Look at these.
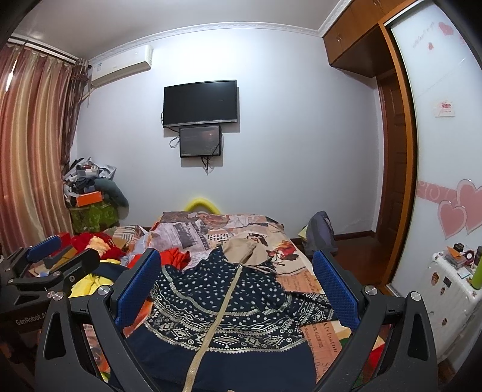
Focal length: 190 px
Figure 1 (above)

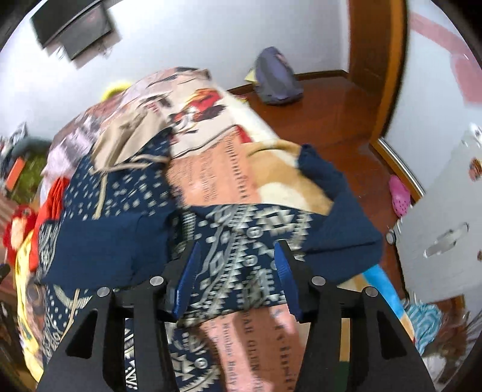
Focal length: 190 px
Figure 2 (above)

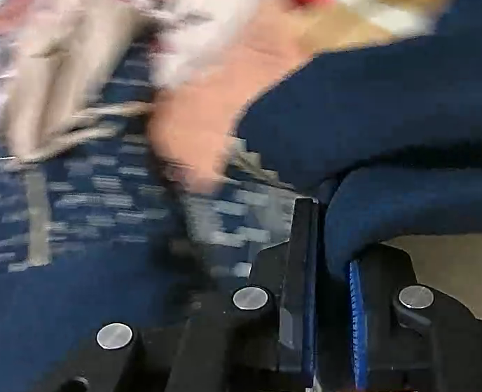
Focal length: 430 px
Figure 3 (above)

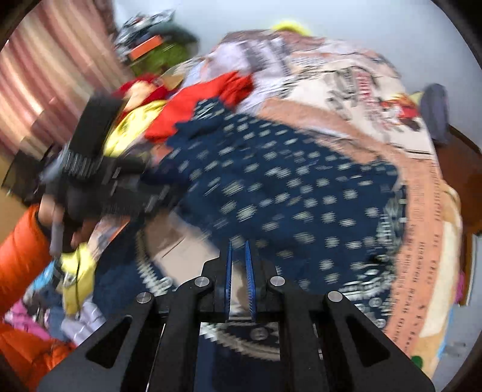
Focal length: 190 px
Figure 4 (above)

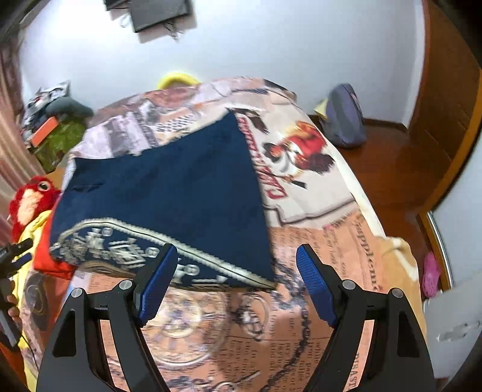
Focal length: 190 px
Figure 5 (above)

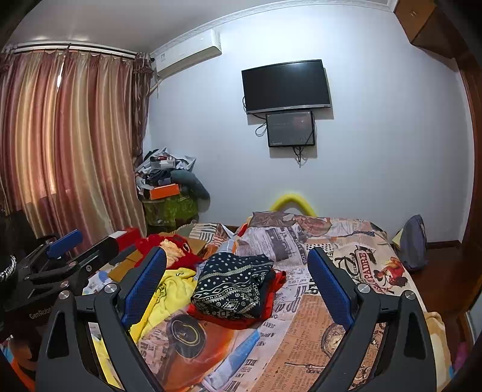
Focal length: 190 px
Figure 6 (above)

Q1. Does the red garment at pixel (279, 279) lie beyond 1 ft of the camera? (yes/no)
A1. yes

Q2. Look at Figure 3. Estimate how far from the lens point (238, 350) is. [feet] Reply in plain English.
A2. It's about 0.2 ft away.

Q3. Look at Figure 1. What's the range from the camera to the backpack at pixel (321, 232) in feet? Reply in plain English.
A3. 5.4 ft.

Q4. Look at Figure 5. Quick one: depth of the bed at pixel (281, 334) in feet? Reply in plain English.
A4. Somewhere near 0.5 ft.

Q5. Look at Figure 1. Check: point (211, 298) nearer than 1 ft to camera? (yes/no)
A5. no

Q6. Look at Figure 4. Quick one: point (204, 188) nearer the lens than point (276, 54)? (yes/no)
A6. yes

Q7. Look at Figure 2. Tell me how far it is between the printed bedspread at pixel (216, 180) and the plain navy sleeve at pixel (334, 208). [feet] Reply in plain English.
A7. My estimate is 0.5 ft.

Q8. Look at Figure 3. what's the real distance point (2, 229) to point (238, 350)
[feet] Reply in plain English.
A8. My estimate is 1.4 ft.

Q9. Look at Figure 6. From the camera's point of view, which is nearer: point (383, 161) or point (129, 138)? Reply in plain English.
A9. It's point (383, 161).

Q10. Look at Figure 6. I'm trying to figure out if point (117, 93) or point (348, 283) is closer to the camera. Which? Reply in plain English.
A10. Point (348, 283), by the look of it.

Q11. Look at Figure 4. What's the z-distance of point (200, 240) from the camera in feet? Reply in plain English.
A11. 0.6 ft or so.

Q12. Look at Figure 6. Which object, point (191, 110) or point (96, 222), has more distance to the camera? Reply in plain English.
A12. Point (191, 110) is farther.

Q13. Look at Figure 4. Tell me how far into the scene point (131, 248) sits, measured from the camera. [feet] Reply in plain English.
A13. Somewhere near 0.7 ft.

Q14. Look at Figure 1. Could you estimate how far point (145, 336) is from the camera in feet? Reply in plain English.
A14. Roughly 1.0 ft from the viewpoint.

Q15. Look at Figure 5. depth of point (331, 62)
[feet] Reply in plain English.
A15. 3.1 ft.

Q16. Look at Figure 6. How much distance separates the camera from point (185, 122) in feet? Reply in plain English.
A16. Point (185, 122) sits about 6.1 ft away.

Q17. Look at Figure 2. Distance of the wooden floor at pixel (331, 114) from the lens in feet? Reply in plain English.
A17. Around 3.6 ft.

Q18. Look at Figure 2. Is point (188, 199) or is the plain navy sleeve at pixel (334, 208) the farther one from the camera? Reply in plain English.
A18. I'd go with point (188, 199).

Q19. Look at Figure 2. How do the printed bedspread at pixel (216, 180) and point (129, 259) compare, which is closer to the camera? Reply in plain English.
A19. Looks like point (129, 259).

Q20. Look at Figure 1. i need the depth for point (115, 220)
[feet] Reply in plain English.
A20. I'd say 5.7 ft.

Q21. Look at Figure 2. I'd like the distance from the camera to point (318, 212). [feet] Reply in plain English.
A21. Depth: 0.7 ft.

